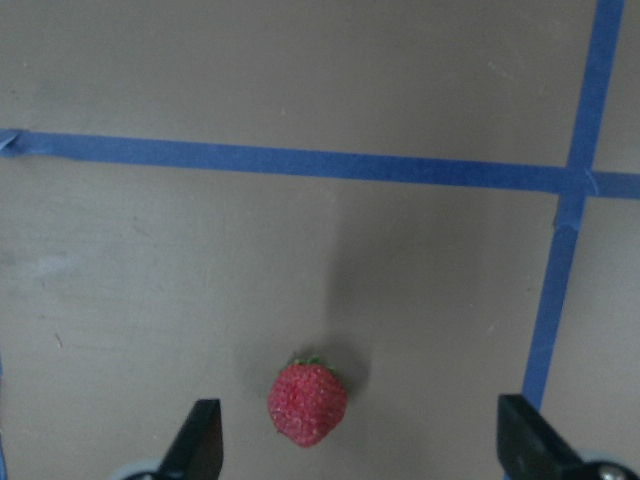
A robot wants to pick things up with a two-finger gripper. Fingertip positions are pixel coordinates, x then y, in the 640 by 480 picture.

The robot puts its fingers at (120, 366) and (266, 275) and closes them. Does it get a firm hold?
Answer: No

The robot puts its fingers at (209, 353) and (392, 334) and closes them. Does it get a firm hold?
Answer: No

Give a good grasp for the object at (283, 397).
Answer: [[219, 398], [397, 377]]

